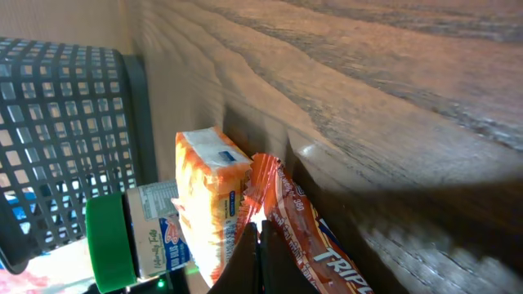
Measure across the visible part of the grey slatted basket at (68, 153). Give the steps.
Actual span: about 39.2 cm
Opposite edges: (68, 45), (68, 242)
Span in the image = 242 - 45 = 197 px
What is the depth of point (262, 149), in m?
0.12
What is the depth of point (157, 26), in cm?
31.1
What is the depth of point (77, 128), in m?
0.45
